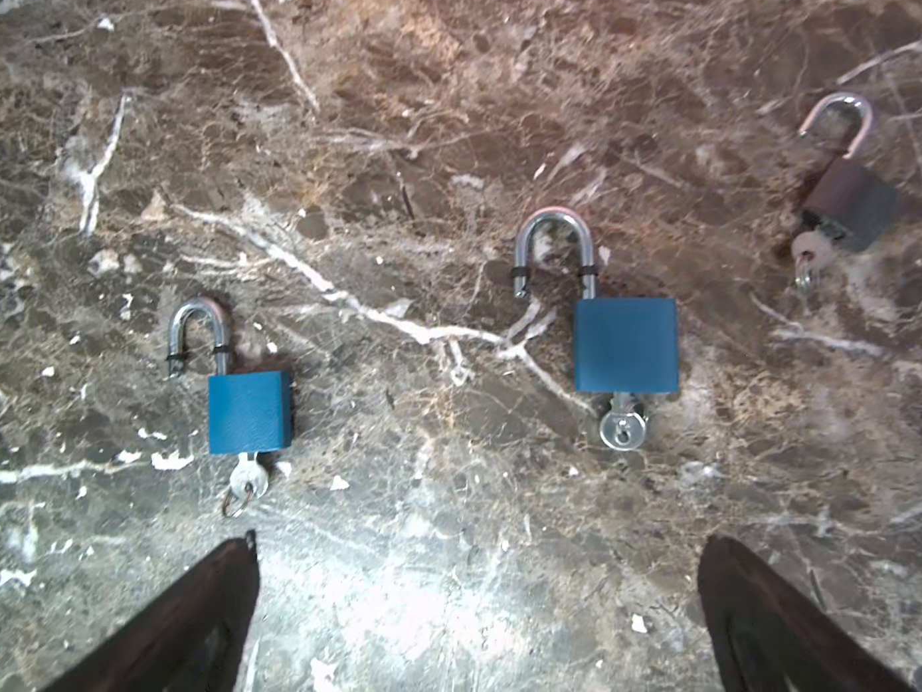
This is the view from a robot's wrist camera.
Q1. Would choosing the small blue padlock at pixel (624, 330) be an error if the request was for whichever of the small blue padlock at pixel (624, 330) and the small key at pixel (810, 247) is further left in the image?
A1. no

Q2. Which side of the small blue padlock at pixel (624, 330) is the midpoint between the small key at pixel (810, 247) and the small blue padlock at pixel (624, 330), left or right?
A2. right

